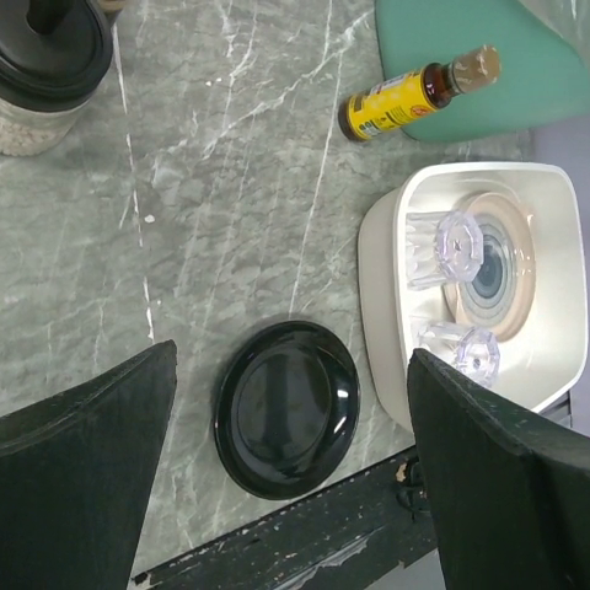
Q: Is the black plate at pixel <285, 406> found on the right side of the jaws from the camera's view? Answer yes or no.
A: No.
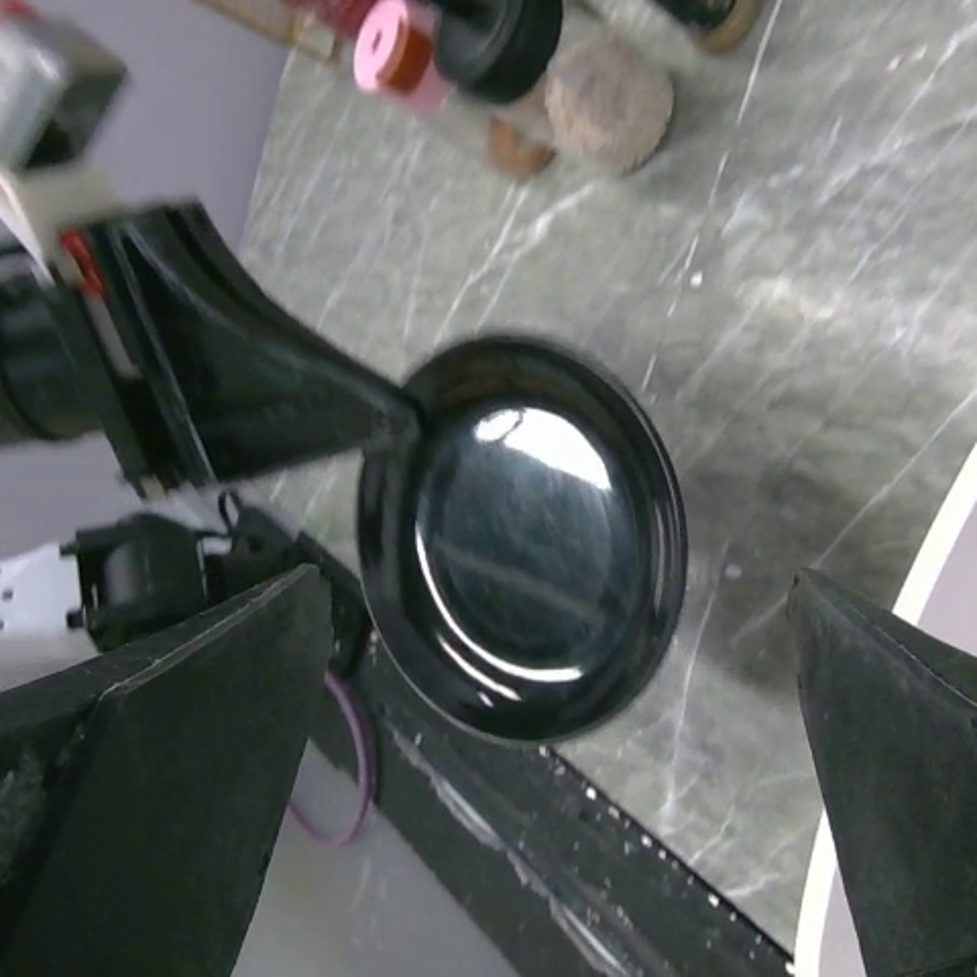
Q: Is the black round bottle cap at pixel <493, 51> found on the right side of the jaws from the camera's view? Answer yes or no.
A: No.
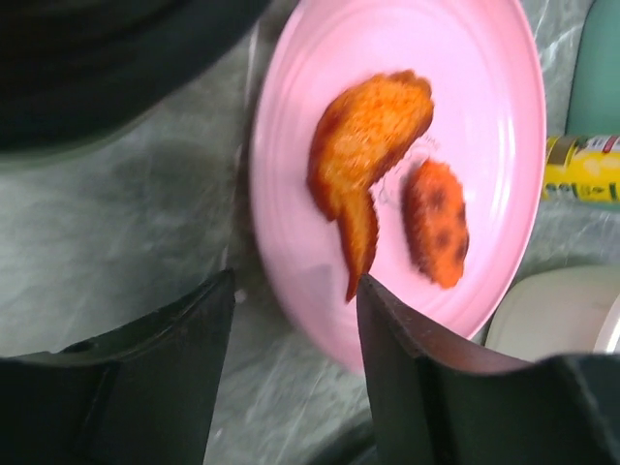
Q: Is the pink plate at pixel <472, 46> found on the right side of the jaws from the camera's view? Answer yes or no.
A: Yes.
